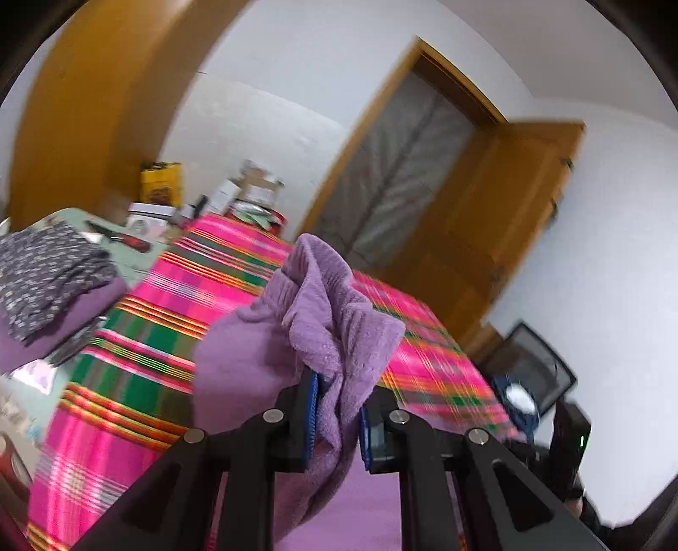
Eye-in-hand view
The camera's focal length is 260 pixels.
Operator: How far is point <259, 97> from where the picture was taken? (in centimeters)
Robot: 103.2 centimeters
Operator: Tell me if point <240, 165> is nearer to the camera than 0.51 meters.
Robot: no
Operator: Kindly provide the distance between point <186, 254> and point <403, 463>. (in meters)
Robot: 0.443 meters
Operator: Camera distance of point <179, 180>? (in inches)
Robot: 43.9 inches
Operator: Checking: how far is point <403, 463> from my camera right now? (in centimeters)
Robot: 6.1 centimeters
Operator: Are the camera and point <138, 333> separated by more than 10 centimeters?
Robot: yes
